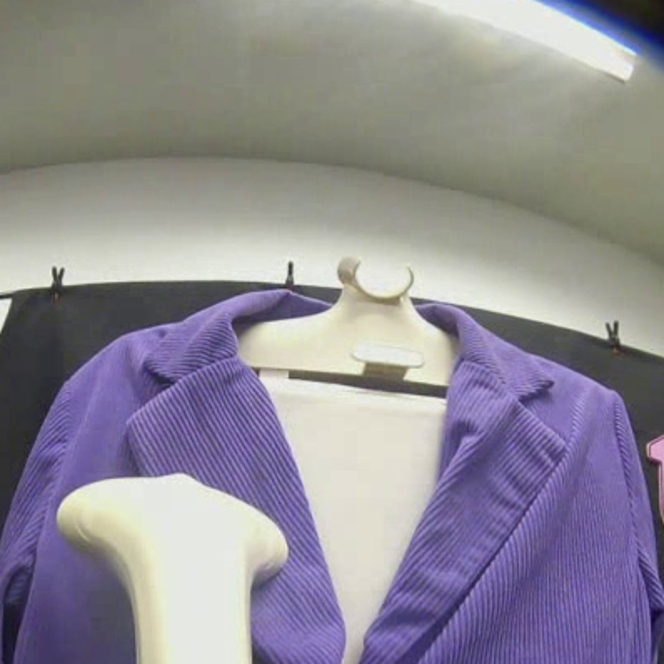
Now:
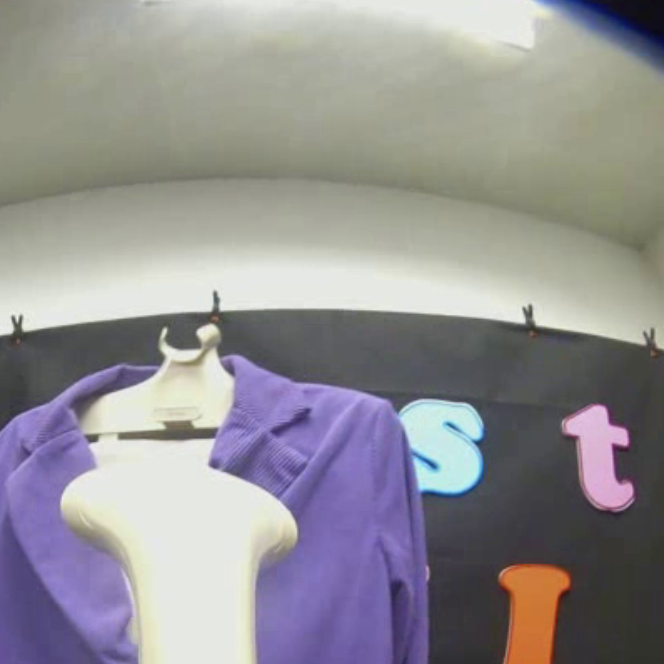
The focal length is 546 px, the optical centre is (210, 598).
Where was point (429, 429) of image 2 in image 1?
hidden
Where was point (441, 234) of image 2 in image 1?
[508, 242]
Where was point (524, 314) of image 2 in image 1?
[608, 331]
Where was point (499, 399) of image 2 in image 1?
hidden
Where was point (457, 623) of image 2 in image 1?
hidden
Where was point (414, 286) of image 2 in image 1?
[483, 289]
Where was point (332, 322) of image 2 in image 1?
hidden
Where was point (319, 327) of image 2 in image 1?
hidden
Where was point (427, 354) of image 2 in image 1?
hidden
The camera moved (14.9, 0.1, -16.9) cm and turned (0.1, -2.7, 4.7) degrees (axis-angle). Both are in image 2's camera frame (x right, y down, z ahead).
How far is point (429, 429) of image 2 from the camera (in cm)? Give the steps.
In image 1: hidden, so can't triangulate
Depth ~ 103.9 cm
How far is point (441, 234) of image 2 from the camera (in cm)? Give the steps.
In image 1: (508, 242)
Lens distortion: too large to triangulate
Depth ~ 141.6 cm
